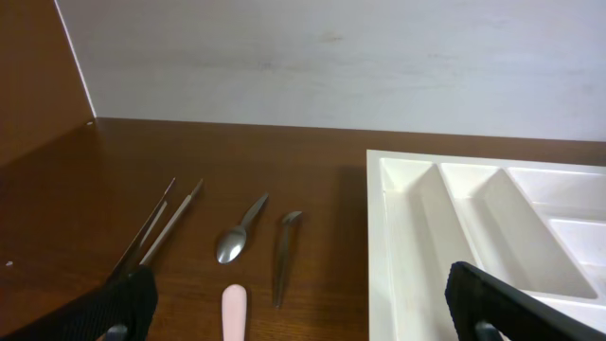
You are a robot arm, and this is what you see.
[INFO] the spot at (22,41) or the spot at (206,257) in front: the spot at (206,257)
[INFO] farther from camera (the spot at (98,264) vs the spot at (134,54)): the spot at (134,54)
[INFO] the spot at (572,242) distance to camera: 316mm
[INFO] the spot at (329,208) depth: 399mm
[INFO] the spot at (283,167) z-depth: 490mm
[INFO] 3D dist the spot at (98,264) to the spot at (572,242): 496mm
